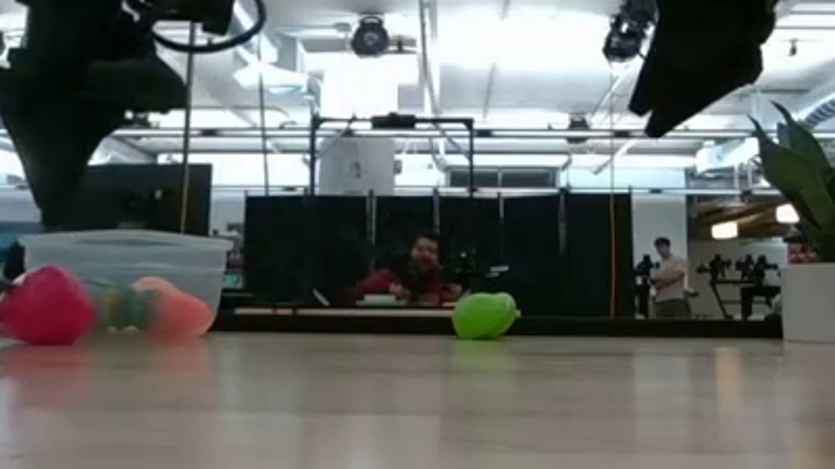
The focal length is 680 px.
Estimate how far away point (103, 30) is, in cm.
46.6
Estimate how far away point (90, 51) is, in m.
0.460
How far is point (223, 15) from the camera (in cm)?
50.8
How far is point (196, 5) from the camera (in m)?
0.496
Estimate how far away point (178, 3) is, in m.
0.493
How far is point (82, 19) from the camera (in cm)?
45.5
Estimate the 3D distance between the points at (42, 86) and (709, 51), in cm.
44.7
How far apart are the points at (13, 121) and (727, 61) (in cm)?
49.2
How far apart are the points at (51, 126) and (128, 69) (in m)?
0.076
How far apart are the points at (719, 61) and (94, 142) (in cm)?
43.9
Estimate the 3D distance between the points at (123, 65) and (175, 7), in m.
0.107
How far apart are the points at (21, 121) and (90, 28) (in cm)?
7.9
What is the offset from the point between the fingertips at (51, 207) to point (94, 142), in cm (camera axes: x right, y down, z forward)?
3.1, -4.5, -0.1
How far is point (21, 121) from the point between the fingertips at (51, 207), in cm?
6.0
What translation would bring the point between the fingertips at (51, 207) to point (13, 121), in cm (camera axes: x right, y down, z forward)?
-1.7, -5.7, -1.5
